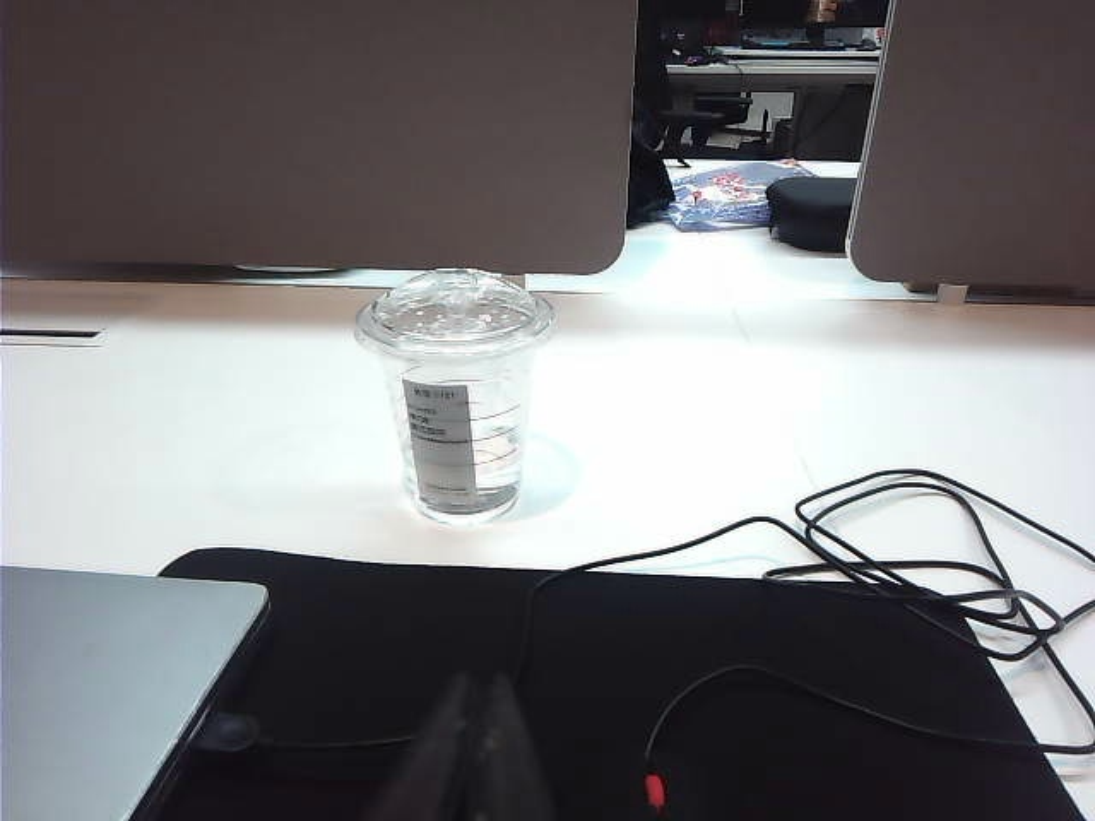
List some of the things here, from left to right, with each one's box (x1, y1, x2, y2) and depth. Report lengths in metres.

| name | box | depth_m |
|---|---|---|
| silver laptop | [0, 568, 267, 821] | 0.276 |
| silver laptop | [0, 0, 636, 274] | 0.667 |
| black desk mat | [161, 549, 1081, 821] | 0.314 |
| black cable | [263, 469, 1095, 768] | 0.353 |
| clear plastic cup | [356, 269, 554, 523] | 0.350 |
| clear plastic bag | [666, 159, 814, 231] | 0.996 |
| black pouch | [766, 176, 855, 251] | 0.866 |
| silver laptop | [850, 0, 1095, 291] | 0.657 |

